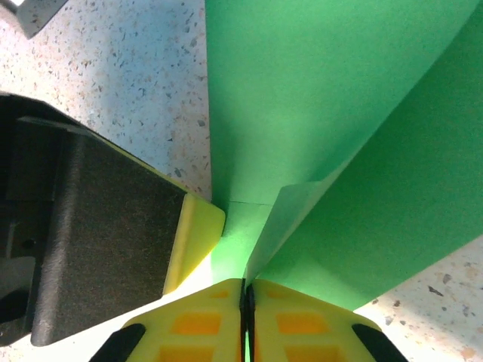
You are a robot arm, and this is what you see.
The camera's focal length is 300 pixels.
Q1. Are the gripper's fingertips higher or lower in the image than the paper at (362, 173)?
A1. Lower.

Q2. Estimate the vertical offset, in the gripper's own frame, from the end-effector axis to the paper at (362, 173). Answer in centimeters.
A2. Up 3.3 centimeters.

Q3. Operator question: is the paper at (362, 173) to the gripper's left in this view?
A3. No.

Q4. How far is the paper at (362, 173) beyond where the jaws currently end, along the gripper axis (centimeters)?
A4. 1.9 centimeters.

